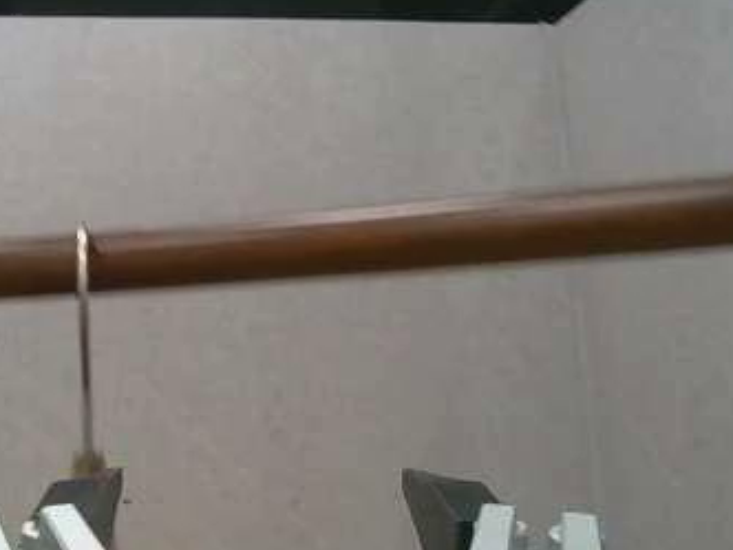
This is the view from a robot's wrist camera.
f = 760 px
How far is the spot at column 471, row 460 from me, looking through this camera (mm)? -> 1890mm
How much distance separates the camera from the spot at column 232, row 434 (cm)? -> 180.6cm
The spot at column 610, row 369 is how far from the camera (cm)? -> 194.1cm
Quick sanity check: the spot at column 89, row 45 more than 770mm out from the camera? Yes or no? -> yes
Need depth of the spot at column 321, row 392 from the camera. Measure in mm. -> 1852mm
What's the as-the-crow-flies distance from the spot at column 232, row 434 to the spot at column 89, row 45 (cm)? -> 103.1cm
